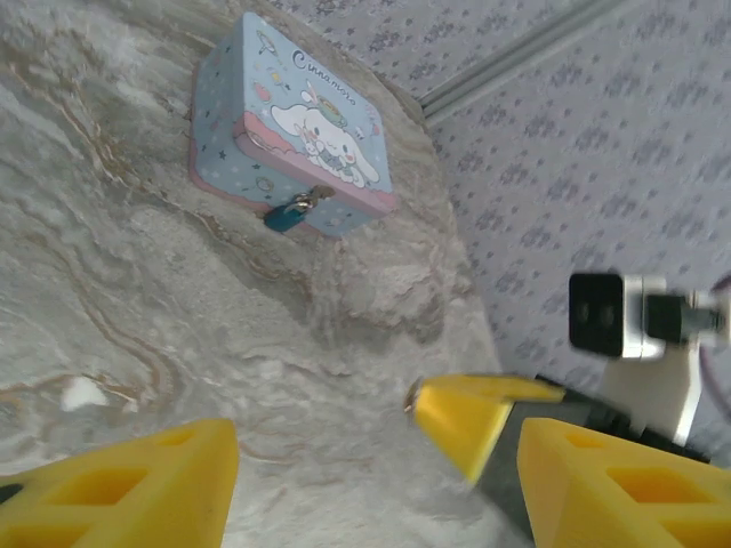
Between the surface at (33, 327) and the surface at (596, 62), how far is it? 0.787 m
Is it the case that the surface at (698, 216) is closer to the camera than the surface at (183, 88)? no
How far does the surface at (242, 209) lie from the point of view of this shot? 0.381 m
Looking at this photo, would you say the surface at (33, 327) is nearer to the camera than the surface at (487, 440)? no
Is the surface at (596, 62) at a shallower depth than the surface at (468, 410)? no
